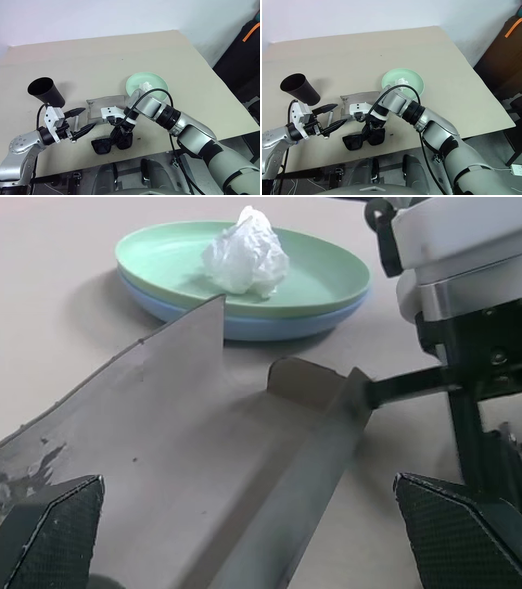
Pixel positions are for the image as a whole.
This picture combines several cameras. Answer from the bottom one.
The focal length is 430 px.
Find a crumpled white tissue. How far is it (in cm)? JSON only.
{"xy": [244, 254], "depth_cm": 29.5}
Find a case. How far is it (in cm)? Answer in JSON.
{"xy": [191, 493], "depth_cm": 18.9}
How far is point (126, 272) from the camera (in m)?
0.280
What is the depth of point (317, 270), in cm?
36.0
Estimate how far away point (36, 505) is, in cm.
7.7
